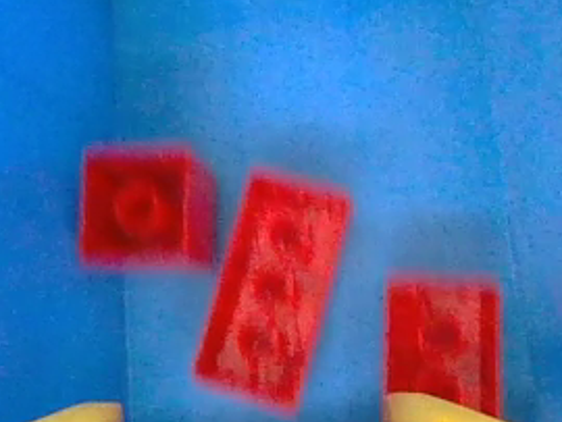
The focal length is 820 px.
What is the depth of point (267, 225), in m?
0.242
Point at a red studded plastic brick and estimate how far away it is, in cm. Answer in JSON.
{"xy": [146, 206], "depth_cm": 23.6}
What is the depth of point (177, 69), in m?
0.284
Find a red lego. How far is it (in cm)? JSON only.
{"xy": [286, 246], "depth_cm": 24.2}
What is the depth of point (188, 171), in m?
0.231
